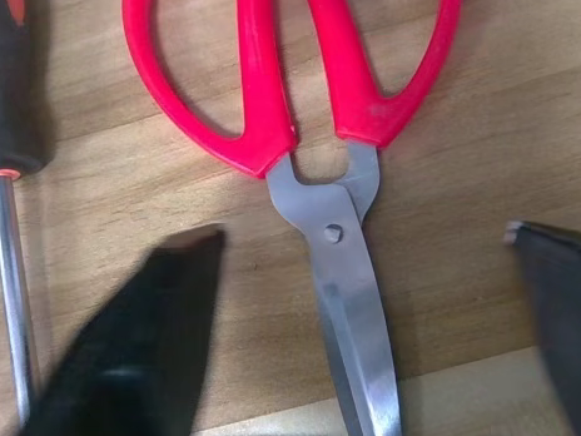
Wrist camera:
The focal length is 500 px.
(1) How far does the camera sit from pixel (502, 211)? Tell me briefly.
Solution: 107 mm, roughly.
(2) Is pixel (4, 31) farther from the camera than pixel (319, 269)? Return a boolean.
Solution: true
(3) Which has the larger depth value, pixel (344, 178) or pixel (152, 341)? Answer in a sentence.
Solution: The farther one is pixel (344, 178).
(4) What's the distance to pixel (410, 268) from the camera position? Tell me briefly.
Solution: 110 mm.
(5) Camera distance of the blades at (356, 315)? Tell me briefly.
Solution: Maybe 108 mm.
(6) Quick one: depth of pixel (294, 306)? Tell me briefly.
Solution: Around 116 mm.
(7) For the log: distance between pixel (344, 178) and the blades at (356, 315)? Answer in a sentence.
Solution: I'd say 32 mm.
